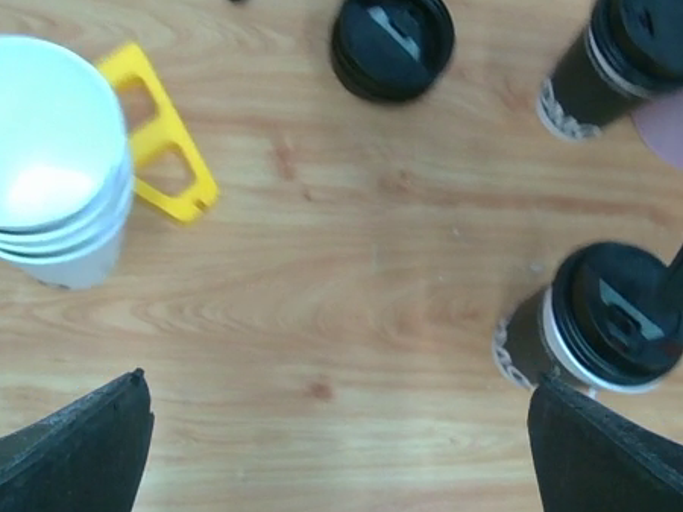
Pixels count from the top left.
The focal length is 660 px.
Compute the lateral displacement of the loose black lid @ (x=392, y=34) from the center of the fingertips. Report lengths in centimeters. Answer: Right: 3.5 cm
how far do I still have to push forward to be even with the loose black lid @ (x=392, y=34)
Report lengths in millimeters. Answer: 390 mm
